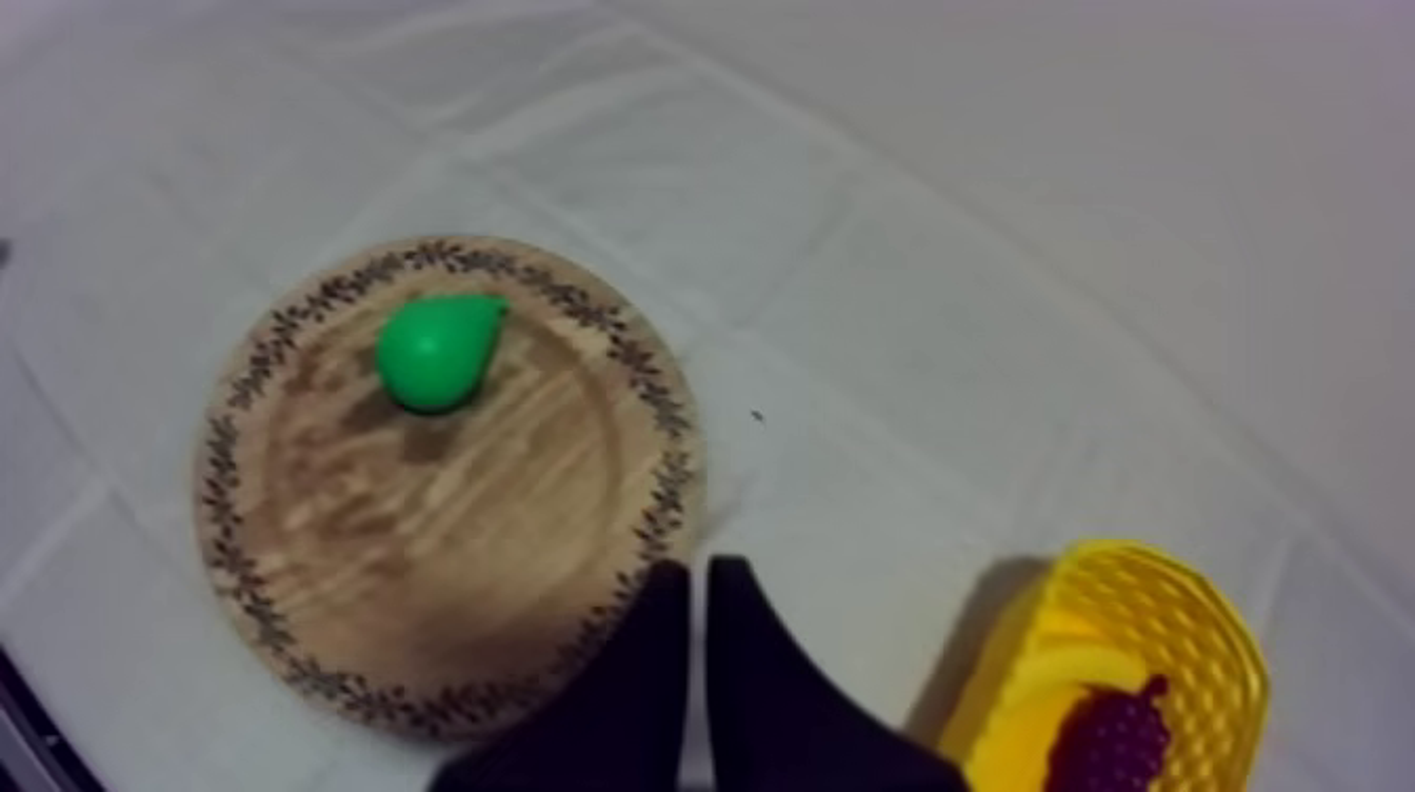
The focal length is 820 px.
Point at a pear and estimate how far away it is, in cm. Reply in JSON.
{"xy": [439, 333], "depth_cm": 42.6}
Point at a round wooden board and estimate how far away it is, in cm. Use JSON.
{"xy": [430, 546], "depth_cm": 43.0}
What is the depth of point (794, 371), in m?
0.519
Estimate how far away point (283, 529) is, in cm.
41.3
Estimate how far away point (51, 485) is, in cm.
39.2
